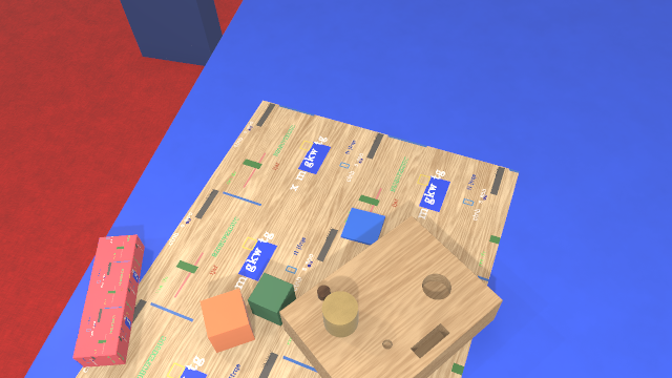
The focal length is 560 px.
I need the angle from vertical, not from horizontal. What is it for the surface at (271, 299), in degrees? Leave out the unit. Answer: 90
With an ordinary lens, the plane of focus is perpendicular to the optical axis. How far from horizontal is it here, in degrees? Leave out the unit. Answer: 36
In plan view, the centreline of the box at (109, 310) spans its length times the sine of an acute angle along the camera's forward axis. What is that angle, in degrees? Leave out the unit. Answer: 86
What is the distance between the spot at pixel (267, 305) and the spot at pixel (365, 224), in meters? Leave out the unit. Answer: 0.184
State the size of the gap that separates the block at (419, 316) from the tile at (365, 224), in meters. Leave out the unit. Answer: 0.018
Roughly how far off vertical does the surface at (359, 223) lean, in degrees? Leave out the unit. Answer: 90
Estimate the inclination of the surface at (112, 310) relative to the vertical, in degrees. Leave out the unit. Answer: 90
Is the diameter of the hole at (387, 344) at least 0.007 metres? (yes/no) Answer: Yes.
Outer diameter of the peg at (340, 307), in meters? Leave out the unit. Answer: 0.039
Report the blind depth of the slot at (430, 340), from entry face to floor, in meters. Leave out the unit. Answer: 0.022
